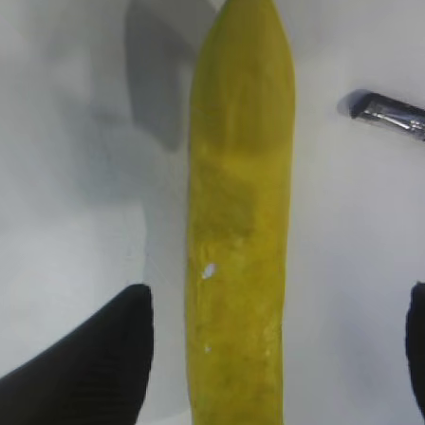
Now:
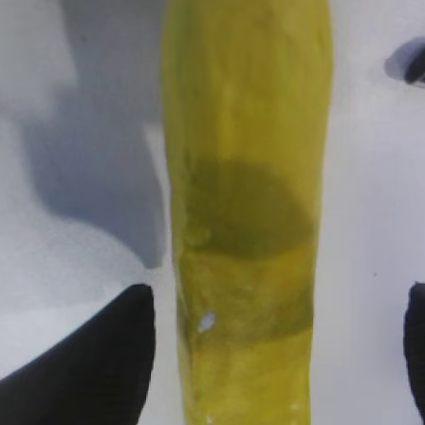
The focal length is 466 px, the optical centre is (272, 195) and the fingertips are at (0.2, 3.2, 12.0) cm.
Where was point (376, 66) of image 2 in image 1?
[329, 108]
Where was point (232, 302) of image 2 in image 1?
[228, 256]
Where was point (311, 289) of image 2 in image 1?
[283, 255]
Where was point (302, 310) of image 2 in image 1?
[276, 269]
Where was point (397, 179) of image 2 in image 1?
[347, 190]
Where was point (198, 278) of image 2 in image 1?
[204, 237]
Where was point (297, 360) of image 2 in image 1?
[272, 306]
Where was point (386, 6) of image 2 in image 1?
[335, 67]
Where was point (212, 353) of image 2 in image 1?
[212, 296]
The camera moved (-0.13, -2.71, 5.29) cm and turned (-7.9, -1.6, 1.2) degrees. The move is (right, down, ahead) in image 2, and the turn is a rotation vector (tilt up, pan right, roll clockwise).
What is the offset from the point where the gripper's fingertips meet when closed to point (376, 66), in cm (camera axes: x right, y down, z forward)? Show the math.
In image 1: (329, 108)
Lens distortion: small
With the camera's turn undone = (329, 108) rotated by (7.9, 1.6, -1.2) degrees = (342, 37)
Shift in x = 342 - 376 = -34 px
Pixels from centre = 342 - 272 = 70 px
Depth = (focal length × move right - pixels from centre × move ahead) / shift = (466 × (-0.13) - 70 × 5.29) / (-34) = (-60.58 - 370.3) / (-34) = -430.88 / (-34) = 12.7 cm
Right of the camera = (x - centre x) × depth / focal length = (376 - 272) × 12.7 / 466 = 2.8 cm
Down from the camera = (y - centre y) × depth / focal length = (66 - 195) × 12.7 / 466 = -3.5 cm
From the fingertips = (right, down, depth) - fingertips = (2.8, -3.5, 12.7) - (0.2, 3.2, 12.0) = (2.6, -6.7, 0.7) cm
Would the fingertips close on that exact spot? no
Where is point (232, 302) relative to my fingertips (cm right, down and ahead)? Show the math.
In image 1: (228, 256)
Lens distortion: small
With the camera's turn undone = (228, 256) rotated by (7.9, 1.6, -1.2) degrees = (242, 192)
Shift in y = 192 - 302 = -110 px
Pixels from centre = 192 - 195 = -3 px
Depth = (focal length × move down - pixels from centre × move ahead) / shift = (466 × (-2.71) - (-3) × 5.29) / (-110) = (-1262.86 - (-15.87)) / (-110) = -1246.99 / (-110) = 11.3 cm
Right of the camera = (x - centre x) × depth / focal length = (232 - 272) × 11.3 / 466 = -1.0 cm
Down from the camera = (y - centre y) × depth / focal length = (302 - 195) × 11.3 / 466 = 2.6 cm
From the fingertips = (right, down, depth) - fingertips = (-1.0, 2.6, 11.3) - (0.2, 3.2, 12.0) = (-1.2, -0.6, -0.7) cm
Would the fingertips close on that exact spot? yes
